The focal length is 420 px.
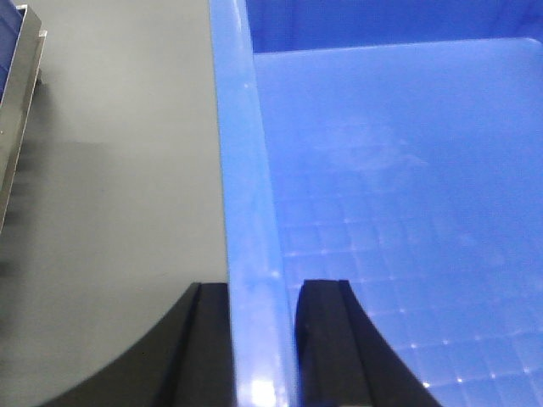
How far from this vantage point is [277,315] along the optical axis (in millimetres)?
108

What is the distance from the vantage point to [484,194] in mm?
303

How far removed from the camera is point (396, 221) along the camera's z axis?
28.8 centimetres

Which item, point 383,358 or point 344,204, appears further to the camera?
point 344,204

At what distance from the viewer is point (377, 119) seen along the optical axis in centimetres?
33.3

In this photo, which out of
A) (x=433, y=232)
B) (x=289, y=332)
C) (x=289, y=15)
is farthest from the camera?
(x=289, y=15)

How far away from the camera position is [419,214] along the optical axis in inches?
11.50

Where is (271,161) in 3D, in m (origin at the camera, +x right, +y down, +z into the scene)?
(0.009, -0.021, 0.387)

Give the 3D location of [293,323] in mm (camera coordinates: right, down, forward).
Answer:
(9, 37, 113)

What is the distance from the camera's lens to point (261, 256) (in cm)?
9.8

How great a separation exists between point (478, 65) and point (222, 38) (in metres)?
0.353

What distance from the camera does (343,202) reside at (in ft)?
0.960

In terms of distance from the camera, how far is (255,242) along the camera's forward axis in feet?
0.325

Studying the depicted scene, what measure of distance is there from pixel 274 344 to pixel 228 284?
20 mm

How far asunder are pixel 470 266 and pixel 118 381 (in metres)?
0.258

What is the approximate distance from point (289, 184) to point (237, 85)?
186 millimetres

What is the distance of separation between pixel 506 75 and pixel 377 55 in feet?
0.604

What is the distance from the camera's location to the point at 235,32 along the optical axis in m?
0.155

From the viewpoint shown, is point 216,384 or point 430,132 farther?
point 430,132

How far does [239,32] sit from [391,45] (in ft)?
1.011

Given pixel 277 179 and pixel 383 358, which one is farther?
pixel 277 179

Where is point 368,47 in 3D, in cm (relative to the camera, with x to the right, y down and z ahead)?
(10.0, -12.8, 39.4)

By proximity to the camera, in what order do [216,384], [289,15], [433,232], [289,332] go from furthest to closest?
1. [289,15]
2. [433,232]
3. [289,332]
4. [216,384]
